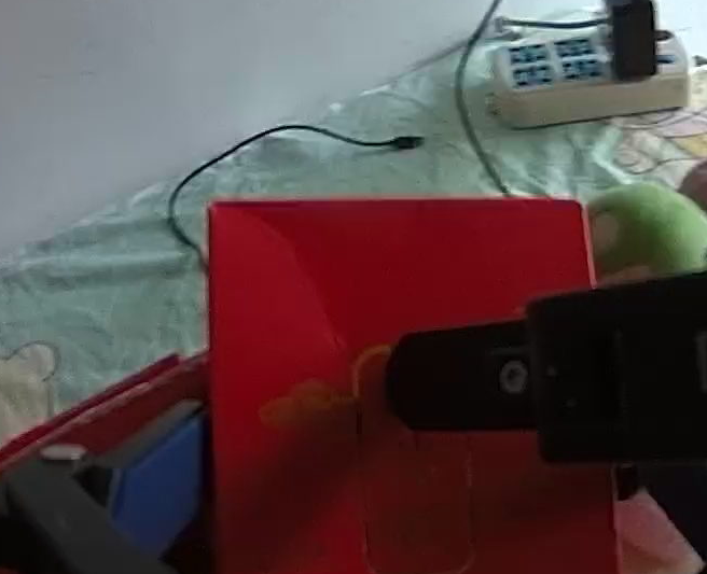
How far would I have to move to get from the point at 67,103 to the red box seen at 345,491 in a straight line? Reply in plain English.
Approximately 595 mm.

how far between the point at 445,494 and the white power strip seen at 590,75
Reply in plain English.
Around 556 mm, point to point.

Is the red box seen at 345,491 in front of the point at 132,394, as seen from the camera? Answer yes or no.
Yes

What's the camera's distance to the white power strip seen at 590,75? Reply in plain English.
About 618 mm from the camera.

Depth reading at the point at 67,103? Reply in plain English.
Depth: 643 mm.

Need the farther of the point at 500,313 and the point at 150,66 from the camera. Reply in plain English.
The point at 150,66 sits farther back.

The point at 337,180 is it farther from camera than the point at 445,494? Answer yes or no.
Yes

